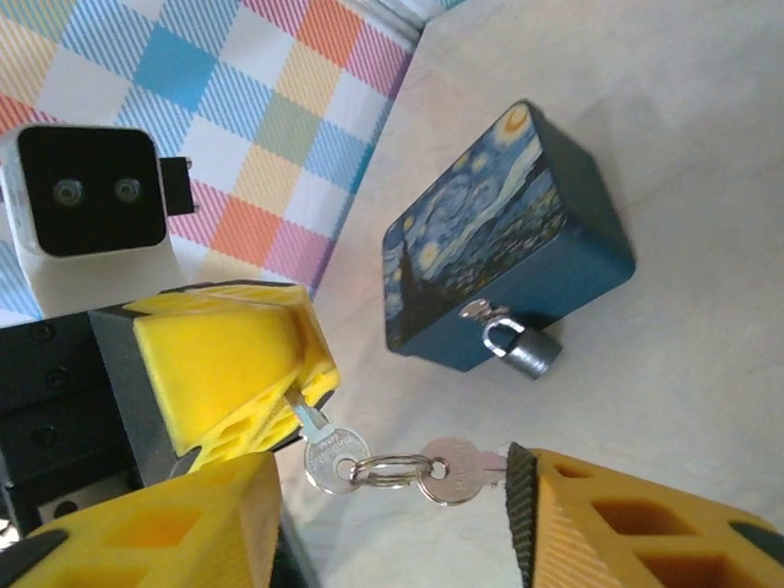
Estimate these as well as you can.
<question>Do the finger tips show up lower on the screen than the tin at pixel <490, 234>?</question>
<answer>yes</answer>
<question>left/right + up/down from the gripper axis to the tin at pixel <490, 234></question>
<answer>right: 0.065 meters / down: 0.030 meters</answer>
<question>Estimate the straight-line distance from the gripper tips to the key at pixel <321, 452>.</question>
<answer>about 0.029 meters</answer>
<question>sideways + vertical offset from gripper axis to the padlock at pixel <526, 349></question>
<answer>right: 0.091 meters / down: 0.101 meters</answer>
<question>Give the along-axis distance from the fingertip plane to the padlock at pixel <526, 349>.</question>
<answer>about 0.204 meters</answer>
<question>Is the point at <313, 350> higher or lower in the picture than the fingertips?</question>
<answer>higher</answer>
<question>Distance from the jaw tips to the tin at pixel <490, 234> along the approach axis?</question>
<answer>about 0.229 meters</answer>
